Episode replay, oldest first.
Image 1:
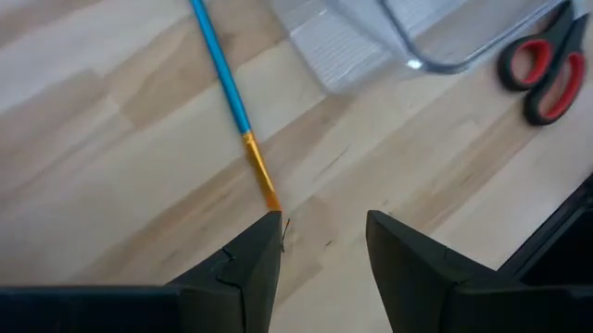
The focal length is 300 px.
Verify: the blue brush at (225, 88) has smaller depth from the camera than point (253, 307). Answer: No.
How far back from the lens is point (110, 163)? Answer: ~6.4 in.
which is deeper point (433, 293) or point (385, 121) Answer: Point (385, 121).
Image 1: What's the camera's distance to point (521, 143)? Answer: ~9.9 in.
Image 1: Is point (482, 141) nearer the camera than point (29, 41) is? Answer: No.
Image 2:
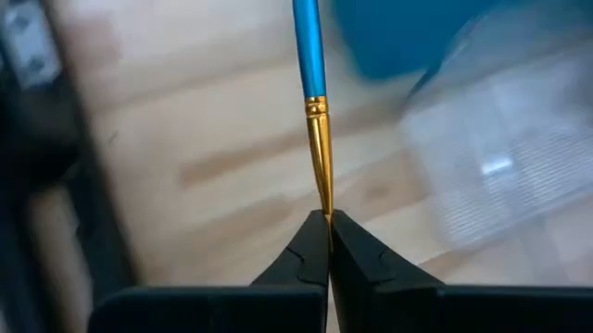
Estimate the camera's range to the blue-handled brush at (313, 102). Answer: ~3.8 in.
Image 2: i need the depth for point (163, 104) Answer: ~8.5 in.
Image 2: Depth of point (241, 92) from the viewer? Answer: ~8.8 in.
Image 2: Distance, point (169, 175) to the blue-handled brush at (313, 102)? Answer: ~6.0 in.
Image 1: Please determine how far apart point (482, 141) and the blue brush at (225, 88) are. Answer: ~8.0 in.
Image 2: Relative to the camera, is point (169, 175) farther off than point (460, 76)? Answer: No.
